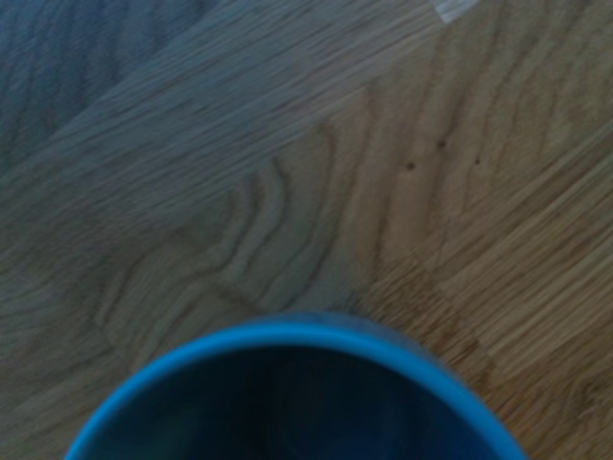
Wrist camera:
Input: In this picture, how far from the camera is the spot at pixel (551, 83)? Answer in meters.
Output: Approximately 0.19 m.
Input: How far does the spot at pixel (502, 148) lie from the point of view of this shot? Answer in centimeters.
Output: Around 19 cm.
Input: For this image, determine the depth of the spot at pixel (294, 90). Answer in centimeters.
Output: 20 cm or so.
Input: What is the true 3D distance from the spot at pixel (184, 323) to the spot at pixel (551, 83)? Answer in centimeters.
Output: Approximately 15 cm.
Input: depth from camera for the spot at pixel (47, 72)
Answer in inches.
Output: Estimated at 8 in.
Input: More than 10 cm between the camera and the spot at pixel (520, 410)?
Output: yes
